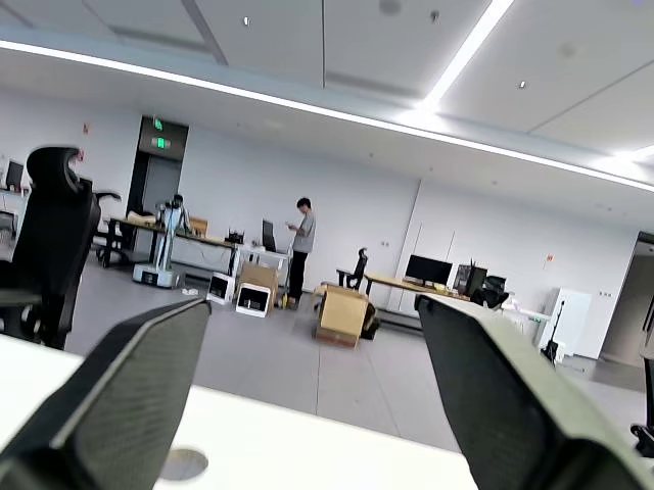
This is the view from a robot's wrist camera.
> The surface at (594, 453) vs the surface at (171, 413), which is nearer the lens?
The surface at (594, 453).
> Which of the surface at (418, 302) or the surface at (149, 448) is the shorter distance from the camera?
The surface at (149, 448).
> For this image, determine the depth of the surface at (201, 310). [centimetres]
About 9.2 centimeters.
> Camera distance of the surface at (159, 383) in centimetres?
About 7.0 centimeters.
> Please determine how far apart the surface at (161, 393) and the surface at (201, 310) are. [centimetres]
About 2.7 centimeters.
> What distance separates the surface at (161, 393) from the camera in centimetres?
About 7.0 centimeters.
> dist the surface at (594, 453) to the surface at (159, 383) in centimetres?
About 8.1 centimeters.
